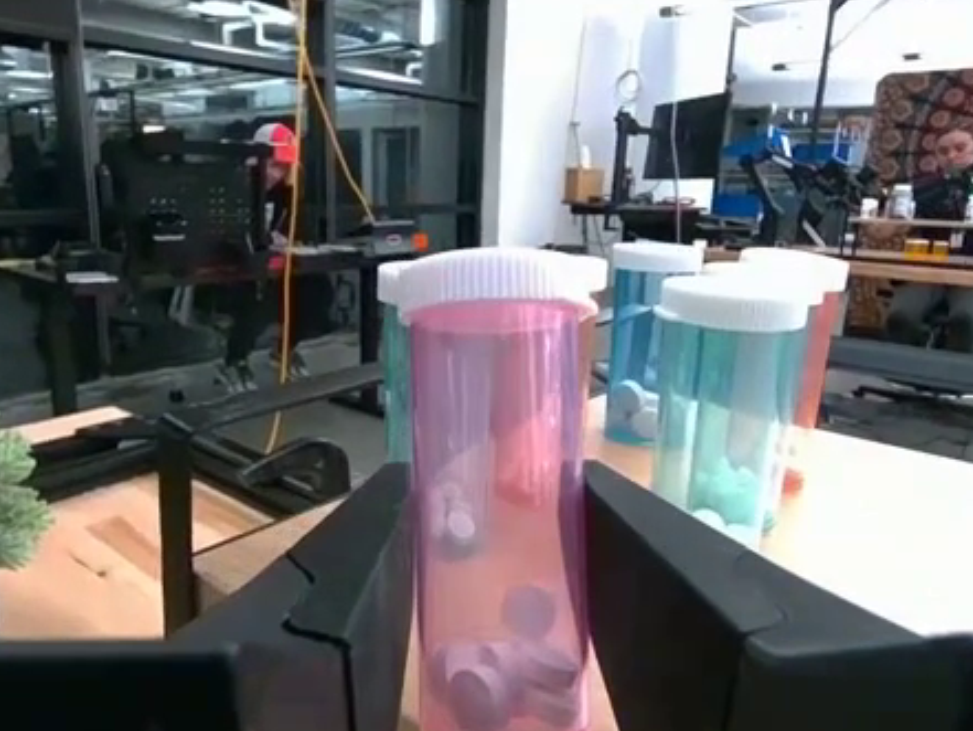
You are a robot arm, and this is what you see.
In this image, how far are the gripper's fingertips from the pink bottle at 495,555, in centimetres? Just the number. 2.0
